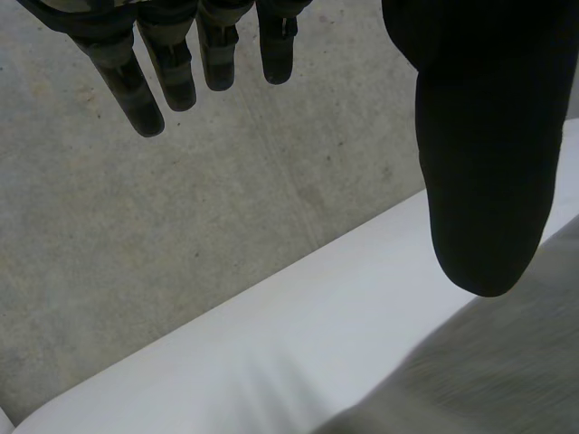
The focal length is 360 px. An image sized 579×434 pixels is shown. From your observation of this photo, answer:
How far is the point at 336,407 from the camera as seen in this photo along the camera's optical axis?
0.29 m

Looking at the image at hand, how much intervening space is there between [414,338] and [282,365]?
5.62 inches

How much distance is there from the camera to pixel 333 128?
70.7 cm

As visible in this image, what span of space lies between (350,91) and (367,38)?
12.0 centimetres

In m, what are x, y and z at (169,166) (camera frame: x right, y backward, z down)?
(-0.207, -0.609, -0.092)

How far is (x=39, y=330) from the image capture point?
557 mm

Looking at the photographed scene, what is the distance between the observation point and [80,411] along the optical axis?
0.48 meters

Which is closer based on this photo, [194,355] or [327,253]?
[194,355]

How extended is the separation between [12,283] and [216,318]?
0.32m

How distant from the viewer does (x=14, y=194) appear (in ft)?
1.76

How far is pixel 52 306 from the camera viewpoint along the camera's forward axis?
0.56 m

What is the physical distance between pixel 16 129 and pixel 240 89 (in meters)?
0.36

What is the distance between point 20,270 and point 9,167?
15.9 cm

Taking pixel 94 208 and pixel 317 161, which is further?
pixel 317 161

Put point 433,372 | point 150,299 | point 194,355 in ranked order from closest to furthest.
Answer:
point 433,372 → point 194,355 → point 150,299

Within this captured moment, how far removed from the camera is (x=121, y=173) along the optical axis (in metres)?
0.58

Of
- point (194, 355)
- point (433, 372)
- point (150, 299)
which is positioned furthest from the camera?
point (150, 299)

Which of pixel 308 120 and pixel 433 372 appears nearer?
pixel 433 372

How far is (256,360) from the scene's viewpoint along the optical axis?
0.42 meters

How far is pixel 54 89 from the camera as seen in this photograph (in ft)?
1.80

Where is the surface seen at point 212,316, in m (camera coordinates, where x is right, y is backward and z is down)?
(-0.134, -0.608, 0.166)

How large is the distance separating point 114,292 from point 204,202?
0.21m

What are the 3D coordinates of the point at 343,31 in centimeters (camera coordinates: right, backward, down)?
(10.6, -70.4, -37.7)
